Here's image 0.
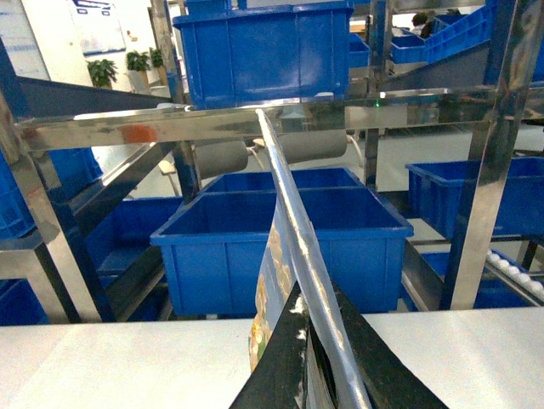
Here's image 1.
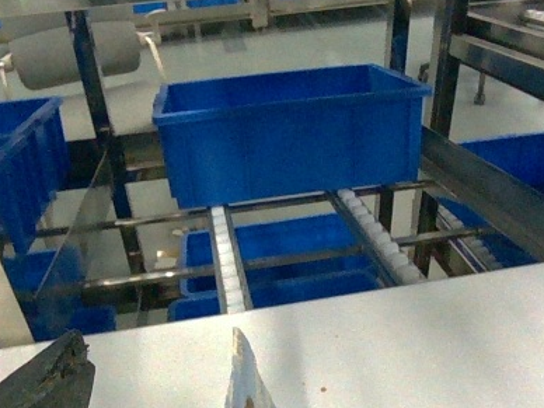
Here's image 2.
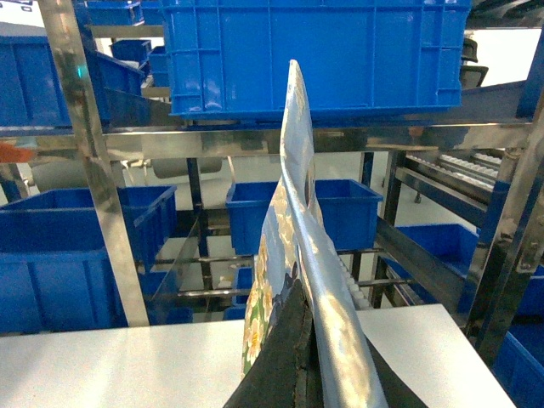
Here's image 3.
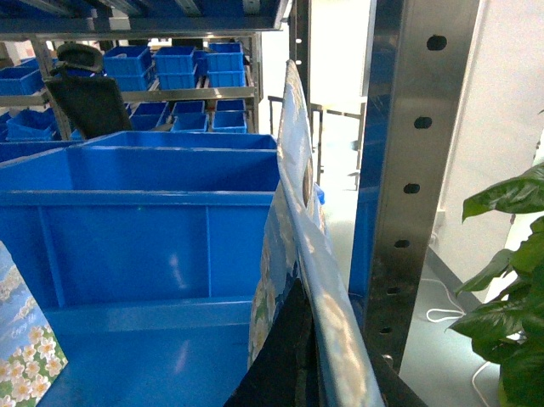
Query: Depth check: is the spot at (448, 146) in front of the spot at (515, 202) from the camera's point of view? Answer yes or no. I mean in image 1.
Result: No.
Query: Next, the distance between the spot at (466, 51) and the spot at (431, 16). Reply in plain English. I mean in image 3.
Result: The vector from the spot at (466, 51) to the spot at (431, 16) has a length of 3.4 centimetres.
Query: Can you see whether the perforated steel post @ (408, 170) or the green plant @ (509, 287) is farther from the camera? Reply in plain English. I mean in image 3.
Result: Of the perforated steel post @ (408, 170) and the green plant @ (509, 287), the one farther from the camera is the green plant.
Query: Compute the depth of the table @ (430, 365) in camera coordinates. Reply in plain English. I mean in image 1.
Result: From where the picture was taken, the table @ (430, 365) is about 50.4 centimetres away.
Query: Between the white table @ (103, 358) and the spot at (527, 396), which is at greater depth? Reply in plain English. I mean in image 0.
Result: Of the white table @ (103, 358) and the spot at (527, 396), the one sitting further away is the white table @ (103, 358).
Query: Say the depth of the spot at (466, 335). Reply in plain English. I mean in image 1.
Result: Judging by eye, the spot at (466, 335) is 53.1 centimetres from the camera.
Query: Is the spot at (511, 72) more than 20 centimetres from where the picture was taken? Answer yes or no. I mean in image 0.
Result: Yes.
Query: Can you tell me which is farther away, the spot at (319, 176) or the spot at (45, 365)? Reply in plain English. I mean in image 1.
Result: Between the spot at (319, 176) and the spot at (45, 365), the greater distance from the camera belongs to the spot at (319, 176).
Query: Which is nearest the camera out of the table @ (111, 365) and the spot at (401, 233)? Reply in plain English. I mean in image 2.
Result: Of the spot at (401, 233) and the table @ (111, 365), the one nearer the lens is the table @ (111, 365).
